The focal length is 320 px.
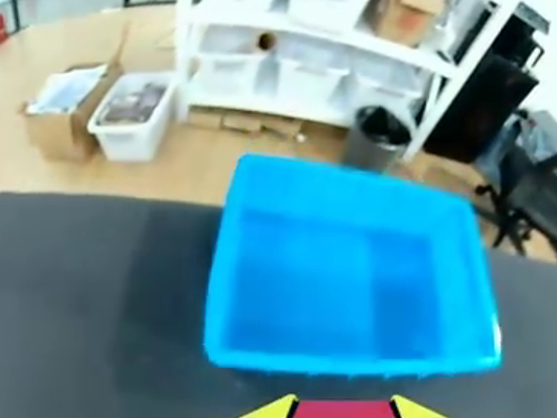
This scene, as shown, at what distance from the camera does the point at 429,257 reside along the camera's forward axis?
318 mm

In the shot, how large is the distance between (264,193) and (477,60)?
1.198 metres

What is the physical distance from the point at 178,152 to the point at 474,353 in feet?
4.356

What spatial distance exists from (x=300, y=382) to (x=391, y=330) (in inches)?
3.93

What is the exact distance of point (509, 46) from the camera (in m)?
1.109

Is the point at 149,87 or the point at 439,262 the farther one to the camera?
the point at 149,87

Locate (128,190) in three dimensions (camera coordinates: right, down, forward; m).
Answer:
(-0.600, -0.098, 1.189)

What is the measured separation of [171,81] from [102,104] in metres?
0.321

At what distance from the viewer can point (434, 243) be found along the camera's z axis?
1.047 ft

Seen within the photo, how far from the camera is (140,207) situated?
1.023 ft

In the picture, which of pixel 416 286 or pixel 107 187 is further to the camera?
pixel 107 187

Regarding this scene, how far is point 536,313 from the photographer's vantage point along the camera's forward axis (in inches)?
11.81

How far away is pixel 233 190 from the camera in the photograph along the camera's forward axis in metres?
0.249

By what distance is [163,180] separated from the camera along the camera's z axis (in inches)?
48.94

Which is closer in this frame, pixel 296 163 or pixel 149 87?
pixel 296 163

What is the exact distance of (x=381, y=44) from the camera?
1053 mm

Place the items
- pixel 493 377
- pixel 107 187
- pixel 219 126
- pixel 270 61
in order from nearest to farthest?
pixel 493 377 → pixel 107 187 → pixel 270 61 → pixel 219 126

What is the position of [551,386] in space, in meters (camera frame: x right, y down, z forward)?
(0.331, 0.205, 0.240)

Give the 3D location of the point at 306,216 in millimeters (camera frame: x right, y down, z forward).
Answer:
(28, 8, 318)

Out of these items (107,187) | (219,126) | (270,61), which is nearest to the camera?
(107,187)

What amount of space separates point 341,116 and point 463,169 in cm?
79.8

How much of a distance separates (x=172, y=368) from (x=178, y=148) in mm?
1252

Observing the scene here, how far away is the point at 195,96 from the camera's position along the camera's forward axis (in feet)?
4.448
